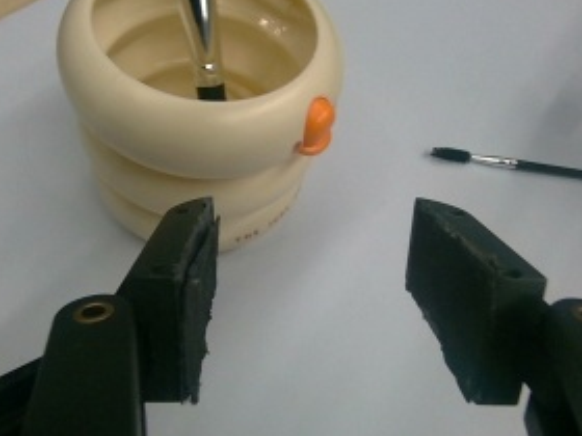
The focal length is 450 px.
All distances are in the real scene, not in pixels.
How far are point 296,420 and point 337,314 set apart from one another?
0.051m

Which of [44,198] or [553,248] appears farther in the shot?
[553,248]

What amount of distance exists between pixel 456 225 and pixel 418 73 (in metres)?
0.245

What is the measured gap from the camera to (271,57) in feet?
0.675

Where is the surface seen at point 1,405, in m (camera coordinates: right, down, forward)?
(-0.040, 0.026, 0.061)

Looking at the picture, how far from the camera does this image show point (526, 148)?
295 mm

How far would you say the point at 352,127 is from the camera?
0.893 ft

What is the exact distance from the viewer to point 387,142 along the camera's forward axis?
0.896ft

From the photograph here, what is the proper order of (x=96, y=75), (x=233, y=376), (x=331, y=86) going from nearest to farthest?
(x=96, y=75) < (x=331, y=86) < (x=233, y=376)

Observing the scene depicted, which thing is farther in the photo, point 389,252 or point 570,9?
point 570,9

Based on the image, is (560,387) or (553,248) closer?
(560,387)

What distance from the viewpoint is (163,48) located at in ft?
0.683

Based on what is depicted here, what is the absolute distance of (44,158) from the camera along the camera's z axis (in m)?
0.222

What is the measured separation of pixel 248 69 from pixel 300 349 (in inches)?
5.35

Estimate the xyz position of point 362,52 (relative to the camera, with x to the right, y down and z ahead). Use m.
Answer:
(0.048, -0.112, 0.304)

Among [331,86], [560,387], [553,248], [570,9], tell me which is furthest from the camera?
[570,9]

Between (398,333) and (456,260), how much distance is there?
14.6cm

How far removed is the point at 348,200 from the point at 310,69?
10.9 cm

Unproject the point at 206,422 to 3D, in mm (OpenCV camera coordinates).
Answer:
(-35, 84, 185)

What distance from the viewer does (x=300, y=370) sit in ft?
0.665

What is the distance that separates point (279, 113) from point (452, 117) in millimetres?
188

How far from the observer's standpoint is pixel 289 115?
0.145 m

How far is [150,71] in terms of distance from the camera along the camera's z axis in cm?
21.4
